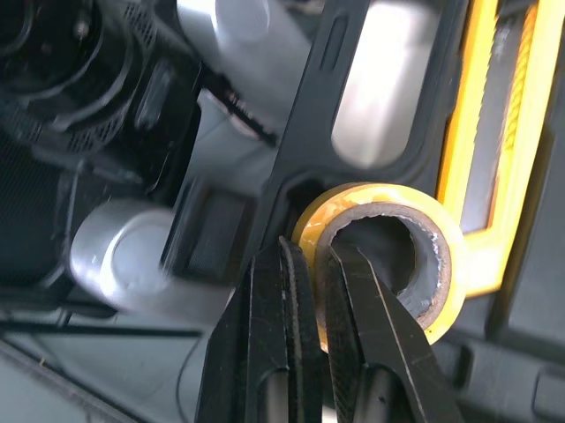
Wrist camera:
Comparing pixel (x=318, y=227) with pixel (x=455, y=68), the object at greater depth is pixel (x=455, y=68).
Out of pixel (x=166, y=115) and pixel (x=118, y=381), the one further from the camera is pixel (x=118, y=381).
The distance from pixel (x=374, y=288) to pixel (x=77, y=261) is 9.9 inches.
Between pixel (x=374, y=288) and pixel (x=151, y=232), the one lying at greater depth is pixel (x=151, y=232).
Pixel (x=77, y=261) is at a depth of 10.1 inches.
